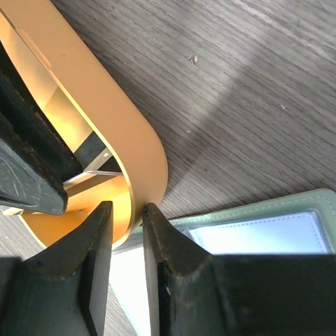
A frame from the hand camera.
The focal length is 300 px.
In which direction and by how much should the end effector translate sideways to align with the holder at <266, 231> in millimetres? 67 mm right
